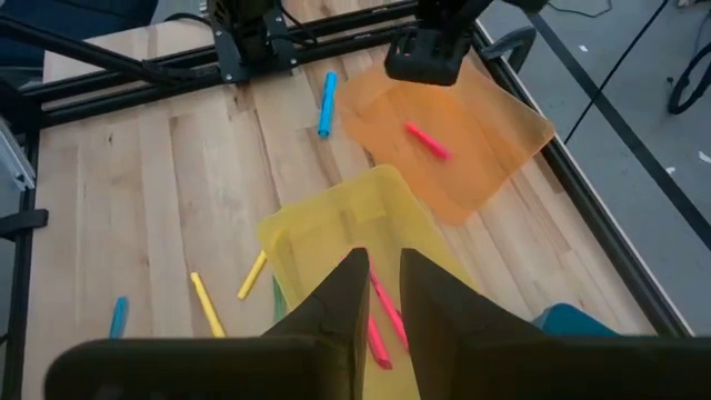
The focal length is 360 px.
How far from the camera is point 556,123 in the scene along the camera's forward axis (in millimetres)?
1592

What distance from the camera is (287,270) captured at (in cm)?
46.3

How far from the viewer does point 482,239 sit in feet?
1.573

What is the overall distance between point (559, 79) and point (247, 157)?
1.715m

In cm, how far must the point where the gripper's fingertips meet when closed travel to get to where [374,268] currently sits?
36.0

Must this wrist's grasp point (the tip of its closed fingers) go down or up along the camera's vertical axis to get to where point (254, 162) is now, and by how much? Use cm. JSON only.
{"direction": "up", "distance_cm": 7.7}

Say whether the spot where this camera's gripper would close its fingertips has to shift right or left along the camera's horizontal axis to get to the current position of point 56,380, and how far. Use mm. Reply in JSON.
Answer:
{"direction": "left", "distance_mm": 40}

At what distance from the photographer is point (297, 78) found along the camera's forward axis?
604 mm

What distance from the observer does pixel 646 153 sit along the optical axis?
5.018 ft

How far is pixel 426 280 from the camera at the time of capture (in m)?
0.081

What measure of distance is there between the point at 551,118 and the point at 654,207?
1.766ft

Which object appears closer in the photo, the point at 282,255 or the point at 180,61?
the point at 282,255

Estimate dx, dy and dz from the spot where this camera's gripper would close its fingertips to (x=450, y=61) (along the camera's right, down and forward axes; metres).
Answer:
(0.060, -0.121, 0.152)

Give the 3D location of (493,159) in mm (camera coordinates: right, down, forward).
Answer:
(208, -63, 529)

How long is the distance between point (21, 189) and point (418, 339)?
658 millimetres

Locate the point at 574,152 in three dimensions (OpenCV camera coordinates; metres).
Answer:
(0.956, -0.213, 1.538)

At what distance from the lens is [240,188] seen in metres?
0.515

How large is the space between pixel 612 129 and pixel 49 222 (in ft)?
6.402

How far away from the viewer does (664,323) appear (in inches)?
16.41

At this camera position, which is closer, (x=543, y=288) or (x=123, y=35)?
(x=543, y=288)

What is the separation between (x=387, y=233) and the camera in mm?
483

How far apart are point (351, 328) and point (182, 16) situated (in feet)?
2.565

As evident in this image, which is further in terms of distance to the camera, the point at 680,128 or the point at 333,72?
the point at 680,128

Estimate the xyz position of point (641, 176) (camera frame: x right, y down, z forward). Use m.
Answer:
(1.202, -0.109, 1.483)

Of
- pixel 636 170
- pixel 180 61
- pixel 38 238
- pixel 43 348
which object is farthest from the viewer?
pixel 636 170

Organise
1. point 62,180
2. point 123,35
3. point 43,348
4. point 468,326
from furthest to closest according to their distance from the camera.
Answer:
point 123,35, point 62,180, point 43,348, point 468,326

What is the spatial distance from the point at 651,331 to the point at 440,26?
1.439 feet
